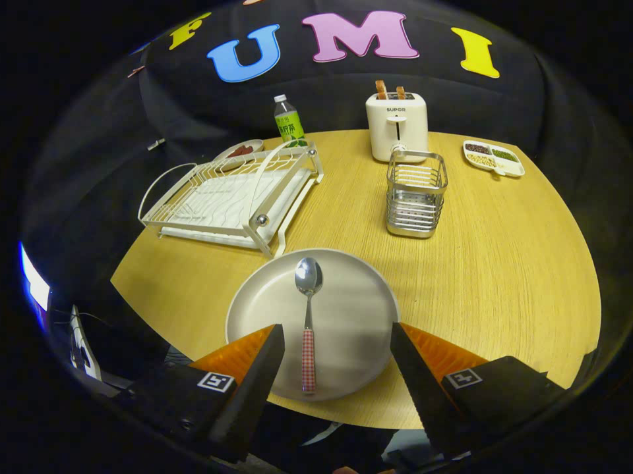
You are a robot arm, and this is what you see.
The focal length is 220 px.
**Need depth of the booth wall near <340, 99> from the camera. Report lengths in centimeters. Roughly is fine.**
roughly 59 cm

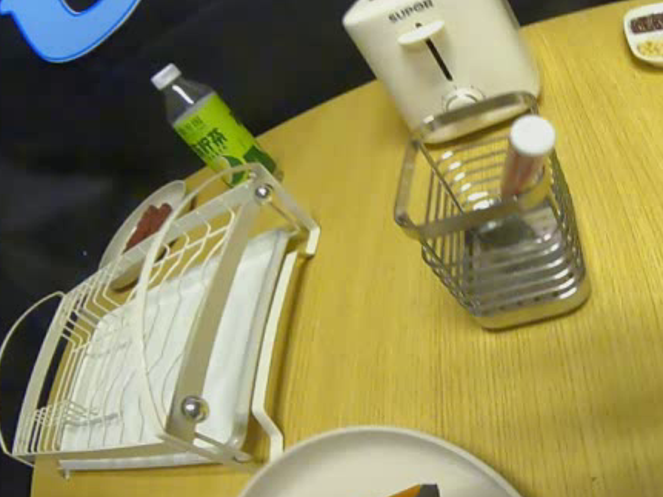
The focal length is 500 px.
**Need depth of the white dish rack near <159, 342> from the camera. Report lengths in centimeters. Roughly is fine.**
roughly 50 cm

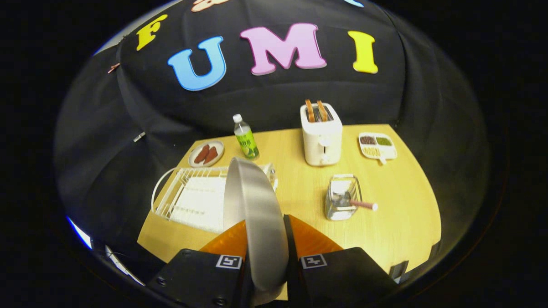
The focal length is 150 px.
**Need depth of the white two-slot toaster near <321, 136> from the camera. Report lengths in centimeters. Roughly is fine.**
roughly 40 cm

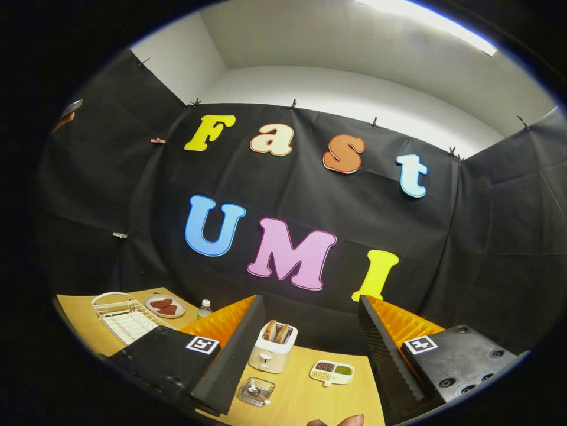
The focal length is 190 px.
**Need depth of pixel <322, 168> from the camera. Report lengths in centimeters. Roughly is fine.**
roughly 87 cm

